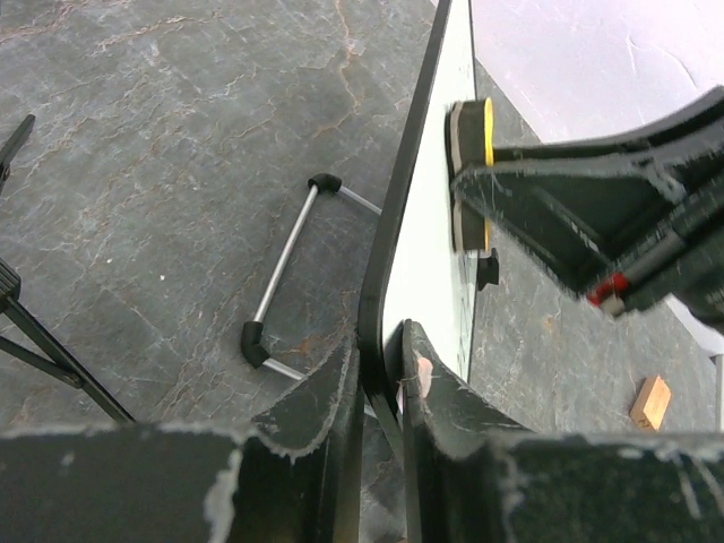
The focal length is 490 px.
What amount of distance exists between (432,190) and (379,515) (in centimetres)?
18.9

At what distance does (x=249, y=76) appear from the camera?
367 mm

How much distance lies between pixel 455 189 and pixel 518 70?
0.494 metres

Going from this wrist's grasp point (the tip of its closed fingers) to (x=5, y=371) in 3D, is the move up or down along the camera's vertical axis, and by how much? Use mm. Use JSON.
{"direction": "down", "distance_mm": 22}

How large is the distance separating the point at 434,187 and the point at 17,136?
19.8cm

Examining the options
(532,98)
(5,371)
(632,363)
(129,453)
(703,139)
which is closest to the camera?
(129,453)

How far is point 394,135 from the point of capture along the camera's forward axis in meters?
0.439

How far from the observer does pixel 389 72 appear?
484 millimetres

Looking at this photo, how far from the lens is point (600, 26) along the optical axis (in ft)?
1.839

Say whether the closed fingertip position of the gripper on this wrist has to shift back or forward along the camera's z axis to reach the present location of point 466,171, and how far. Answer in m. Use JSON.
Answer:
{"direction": "forward", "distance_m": 0.070}

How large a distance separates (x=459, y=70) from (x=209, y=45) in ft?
0.655

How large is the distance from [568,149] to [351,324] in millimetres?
167

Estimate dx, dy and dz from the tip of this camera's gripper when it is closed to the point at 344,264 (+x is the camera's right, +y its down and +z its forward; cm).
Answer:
(-1.8, -2.4, 19.0)

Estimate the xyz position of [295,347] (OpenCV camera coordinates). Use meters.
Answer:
(-0.038, 0.045, 0.288)

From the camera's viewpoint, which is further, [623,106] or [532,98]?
[532,98]

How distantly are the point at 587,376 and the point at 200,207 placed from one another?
37.0 centimetres

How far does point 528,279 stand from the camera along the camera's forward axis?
1.514 feet

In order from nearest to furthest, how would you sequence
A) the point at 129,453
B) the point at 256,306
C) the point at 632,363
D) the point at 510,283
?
the point at 129,453, the point at 256,306, the point at 510,283, the point at 632,363

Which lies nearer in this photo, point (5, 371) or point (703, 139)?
point (703, 139)

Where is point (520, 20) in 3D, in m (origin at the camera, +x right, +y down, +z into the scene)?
(0.201, -0.317, 0.604)

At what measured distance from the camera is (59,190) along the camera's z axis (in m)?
0.253

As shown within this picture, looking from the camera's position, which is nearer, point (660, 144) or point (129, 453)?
point (129, 453)

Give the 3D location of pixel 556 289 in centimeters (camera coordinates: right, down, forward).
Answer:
(19.6, 1.8, 48.3)

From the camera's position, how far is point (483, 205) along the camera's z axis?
0.224 meters

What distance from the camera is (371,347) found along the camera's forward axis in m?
0.118

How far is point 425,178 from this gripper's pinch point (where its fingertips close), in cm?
5.7

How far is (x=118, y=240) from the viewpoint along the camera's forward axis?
0.258 meters
